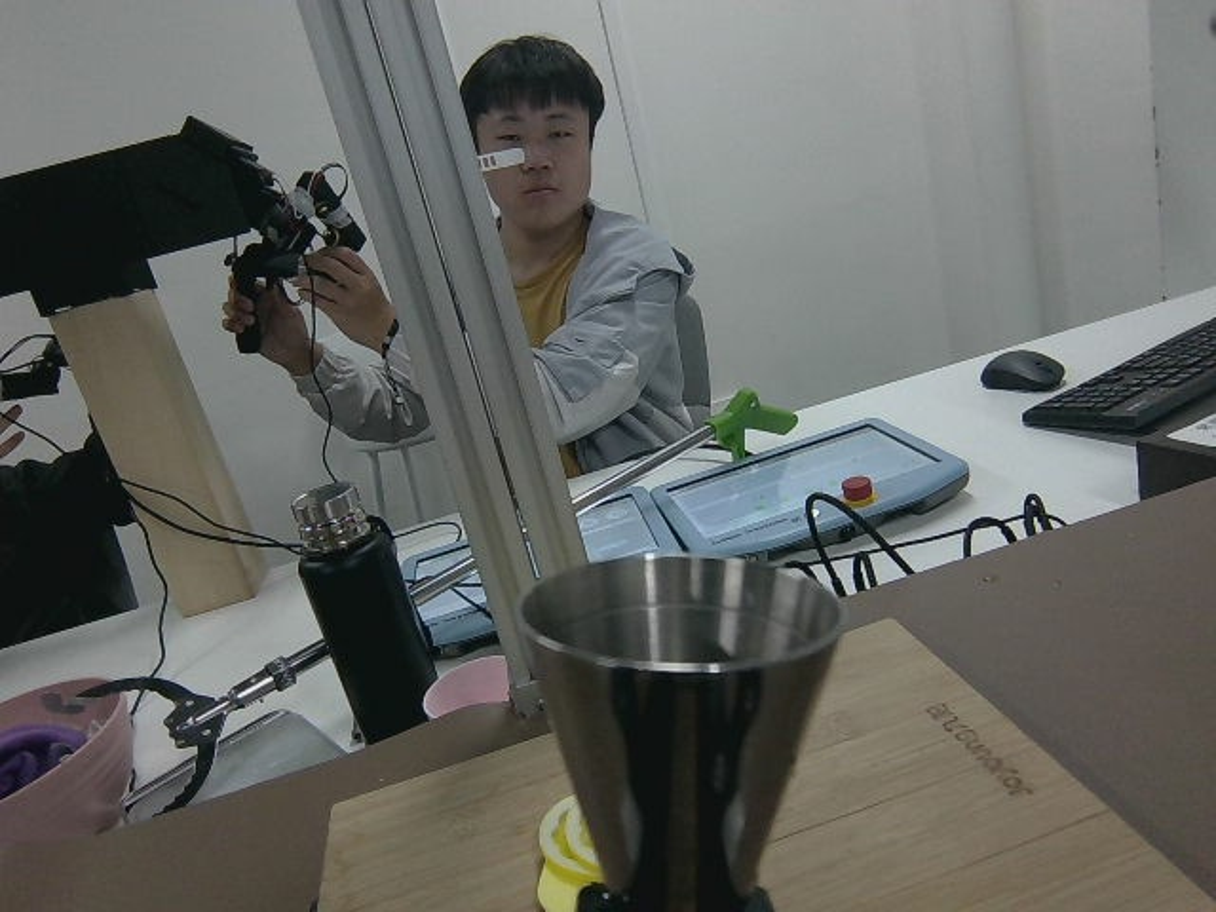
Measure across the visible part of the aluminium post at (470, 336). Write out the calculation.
Physical span ≈ 5.9 cm
Edge pixels: (410, 355), (519, 321)
Apparent span = √((519 − 410)² + (355 − 321)²) = 114 px
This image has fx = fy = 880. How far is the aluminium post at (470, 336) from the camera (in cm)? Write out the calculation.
Depth = focal length × physical span ÷ apparent span = 880 × 5.9 ÷ 114 = 45.5 cm
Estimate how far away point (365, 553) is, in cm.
65.4
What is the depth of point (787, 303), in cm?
255.6
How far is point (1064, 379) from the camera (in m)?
1.138
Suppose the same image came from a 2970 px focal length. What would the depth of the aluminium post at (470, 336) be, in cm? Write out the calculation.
Depth = focal length × physical span ÷ apparent span = 2970 × 5.9 ÷ 114 = 153.7 cm
